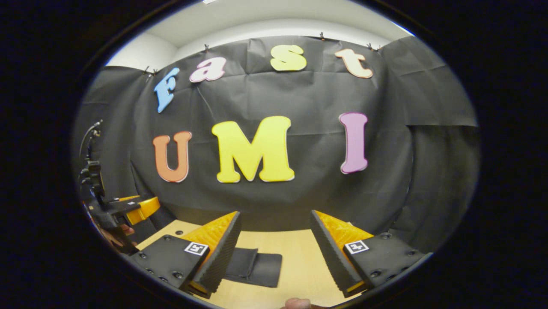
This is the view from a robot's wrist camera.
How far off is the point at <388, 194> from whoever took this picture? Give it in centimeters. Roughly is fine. 54
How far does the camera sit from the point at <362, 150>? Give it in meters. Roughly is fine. 0.53
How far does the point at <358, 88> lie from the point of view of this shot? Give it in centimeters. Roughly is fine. 50
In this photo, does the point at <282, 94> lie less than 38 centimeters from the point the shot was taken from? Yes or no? no
